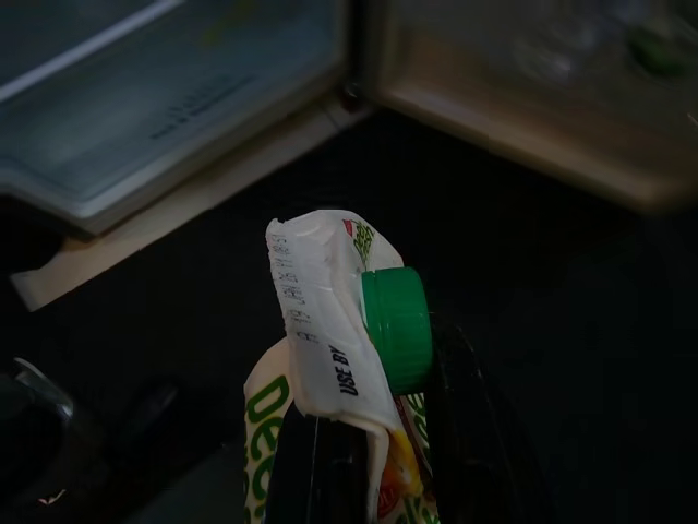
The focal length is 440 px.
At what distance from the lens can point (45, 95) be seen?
442mm

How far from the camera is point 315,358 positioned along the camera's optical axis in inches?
2.71

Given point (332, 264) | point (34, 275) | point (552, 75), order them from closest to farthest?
1. point (332, 264)
2. point (552, 75)
3. point (34, 275)

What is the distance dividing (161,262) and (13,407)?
369 mm

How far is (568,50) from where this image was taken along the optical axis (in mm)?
360

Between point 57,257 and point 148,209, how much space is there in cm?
15.6

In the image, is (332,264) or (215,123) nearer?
(332,264)

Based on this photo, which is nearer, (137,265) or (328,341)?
(328,341)

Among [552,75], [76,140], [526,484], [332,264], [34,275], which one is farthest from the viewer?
[34,275]

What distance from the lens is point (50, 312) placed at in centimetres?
66.0

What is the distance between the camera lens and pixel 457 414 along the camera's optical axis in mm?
69

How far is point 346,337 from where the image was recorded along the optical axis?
0.237 ft

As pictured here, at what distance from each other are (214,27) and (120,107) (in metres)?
0.148

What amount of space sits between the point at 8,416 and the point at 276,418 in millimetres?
320

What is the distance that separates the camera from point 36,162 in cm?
52.4

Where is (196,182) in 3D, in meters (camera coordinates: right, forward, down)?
(-0.241, 0.698, -0.110)

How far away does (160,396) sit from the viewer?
642 mm

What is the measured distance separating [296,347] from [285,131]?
68.5cm

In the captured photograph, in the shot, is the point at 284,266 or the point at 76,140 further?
the point at 76,140

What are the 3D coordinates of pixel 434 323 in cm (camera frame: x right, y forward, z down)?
(1.7, 8.6, 1.4)

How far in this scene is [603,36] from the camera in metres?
0.338

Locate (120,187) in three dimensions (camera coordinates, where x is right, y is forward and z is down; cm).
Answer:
(-32.0, 61.5, -9.0)

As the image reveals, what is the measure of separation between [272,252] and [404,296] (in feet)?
0.088
